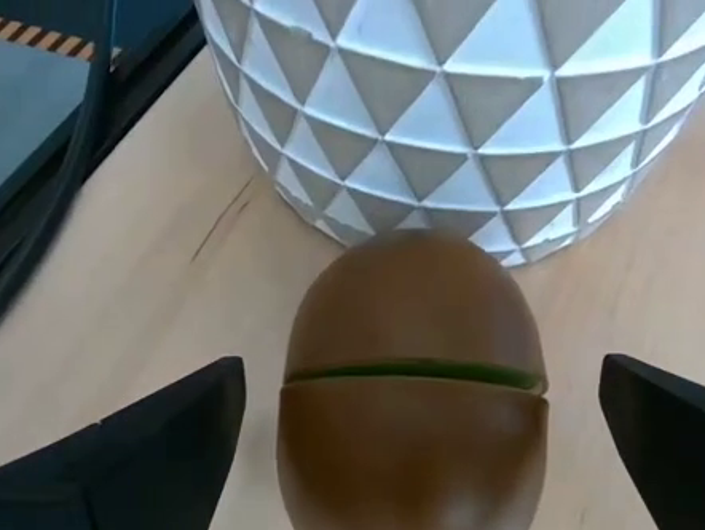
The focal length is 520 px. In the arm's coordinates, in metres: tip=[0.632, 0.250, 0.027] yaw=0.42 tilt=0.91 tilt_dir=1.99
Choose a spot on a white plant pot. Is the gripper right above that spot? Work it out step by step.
White plant pot: pixel (474, 112)
Going straight down, the gripper lands at: (431, 380)
Gap right in the image: about 0.005 m
Gap up in the image: about 0.032 m
Image right, in the arm's axes = (cos(yaw), sin(yaw)) = (cos(0.42), sin(0.42)) = (0.913, 0.408)
Image up, in the arm's axes = (-sin(yaw), cos(yaw)) = (-0.408, 0.913)
Move = gap right * image right + gap up * image up = 0.005 * (0.913, 0.408) + 0.032 * (-0.408, 0.913) = (-0.008, 0.031) m
Goal = tip + move = (0.632, 0.250) + (-0.008, 0.031) = (0.624, 0.281) m
Distance to move = sqrt((-0.008)^2 + 0.031^2) = 0.032 m
Lined up (within 0.02 m)? 0.032 >= 0.02, so no
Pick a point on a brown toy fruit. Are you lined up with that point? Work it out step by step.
Brown toy fruit: pixel (410, 391)
Going straight down, the gripper lands at: (431, 380)
Gap right in the image: about -0.006 m
Gap up in the image: about -0.011 m
Image right, in the arm's axes = (cos(yaw), sin(yaw)) = (cos(0.42), sin(0.42)) = (0.913, 0.408)
Image up, in the arm's axes = (-sin(yaw), cos(yaw)) = (-0.408, 0.913)
Move = gap right * image right + gap up * image up = -0.006 * (0.913, 0.408) + (-0.011) * (-0.408, 0.913) = (-0.001, -0.012) m
Goal = tip + move = (0.632, 0.250) + (-0.001, -0.012) = (0.631, 0.238) m
Distance to move = sqrt((-0.001)^2 + (-0.012)^2) = 0.012 m
Lined up (within 0.02 m)? 0.012 < 0.02, so yes
